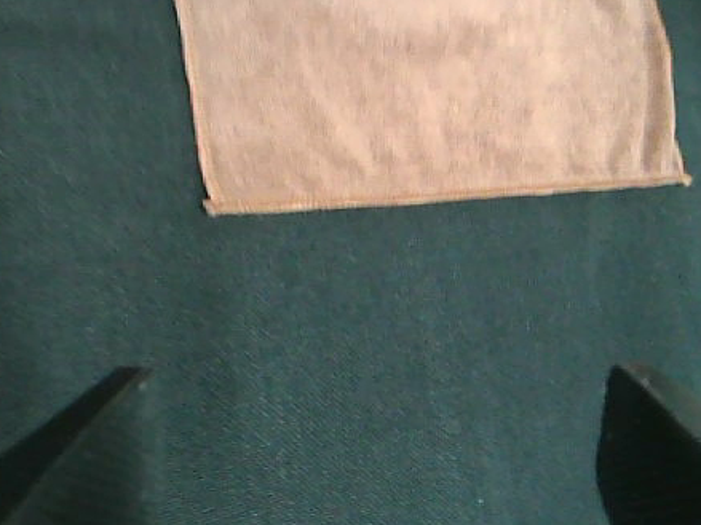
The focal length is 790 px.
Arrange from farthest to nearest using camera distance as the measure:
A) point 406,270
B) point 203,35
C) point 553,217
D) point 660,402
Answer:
point 553,217 > point 406,270 > point 203,35 > point 660,402

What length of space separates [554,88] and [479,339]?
159mm

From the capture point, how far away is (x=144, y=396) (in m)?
0.112

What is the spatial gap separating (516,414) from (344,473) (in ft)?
0.339

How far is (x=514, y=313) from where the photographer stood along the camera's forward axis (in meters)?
0.390

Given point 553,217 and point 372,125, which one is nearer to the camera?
point 372,125

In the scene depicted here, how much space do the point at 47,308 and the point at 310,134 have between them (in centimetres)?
12.8

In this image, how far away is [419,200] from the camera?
1.191ft

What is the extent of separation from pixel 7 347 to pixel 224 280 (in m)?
0.078

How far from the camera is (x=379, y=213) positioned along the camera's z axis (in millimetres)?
348

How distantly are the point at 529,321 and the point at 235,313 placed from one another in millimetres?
164

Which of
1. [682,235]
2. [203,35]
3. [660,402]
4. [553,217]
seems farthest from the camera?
[682,235]

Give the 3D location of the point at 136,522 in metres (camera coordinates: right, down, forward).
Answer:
(-0.029, 0.035, 0.111)

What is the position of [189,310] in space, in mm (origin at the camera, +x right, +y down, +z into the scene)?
(-58, 17, 289)

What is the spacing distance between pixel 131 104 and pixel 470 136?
17.3 centimetres

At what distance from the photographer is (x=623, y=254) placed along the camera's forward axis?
1.480ft

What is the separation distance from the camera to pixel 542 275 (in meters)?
0.407

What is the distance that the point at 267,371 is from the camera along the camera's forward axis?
0.304 meters

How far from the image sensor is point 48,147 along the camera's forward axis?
26.9 cm

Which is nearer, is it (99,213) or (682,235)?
(99,213)

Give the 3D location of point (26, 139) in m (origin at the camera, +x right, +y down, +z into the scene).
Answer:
(-0.107, -0.041, 0.265)

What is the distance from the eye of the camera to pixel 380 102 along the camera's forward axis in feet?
1.178
